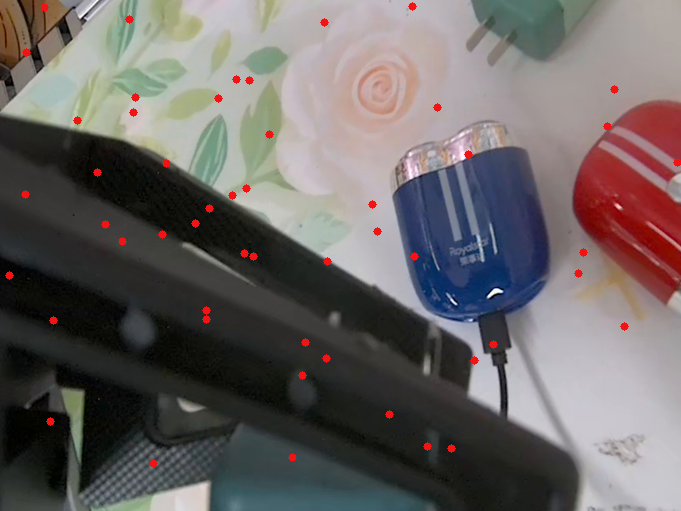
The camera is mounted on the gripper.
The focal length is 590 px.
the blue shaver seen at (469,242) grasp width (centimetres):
5.3
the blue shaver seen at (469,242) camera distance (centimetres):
21.7
